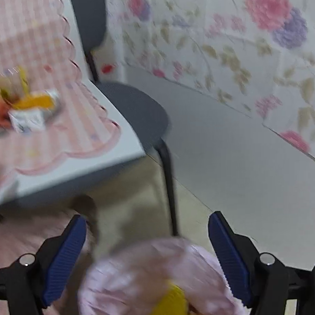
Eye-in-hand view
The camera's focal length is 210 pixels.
**Question:** the depth at the grey chair @ (133, 105)? I need it in cm. Answer in JSON.
**Answer:** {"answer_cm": 37.5}

**Question:** The pink-lined trash bin @ (109, 280) closer than the surface at (154, 285)? Answer in JSON.
**Answer:** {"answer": true}

**Question:** How far is the surface at (90, 143) from where the picture was taken? I need it in cm. Answer in JSON.
**Answer:** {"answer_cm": 28.8}

**Question:** I need the actual distance from the pink-lined trash bin @ (109, 280) to the grey chair @ (133, 105), not the on-screen one. I need it in cm. Answer in JSON.
**Answer:** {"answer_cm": 32.1}

**Question:** At what distance from the camera does the surface at (68, 118) appear? I need it in cm. Answer in JSON.
**Answer:** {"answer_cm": 35.8}

**Question:** Camera distance of the surface at (88, 61)? I need it in cm. Answer in JSON.
**Answer:** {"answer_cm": 52.6}

**Question:** What distance separates the surface at (217, 180) from the camera? I need it in cm. Answer in JSON.
**Answer:** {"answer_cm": 67.2}

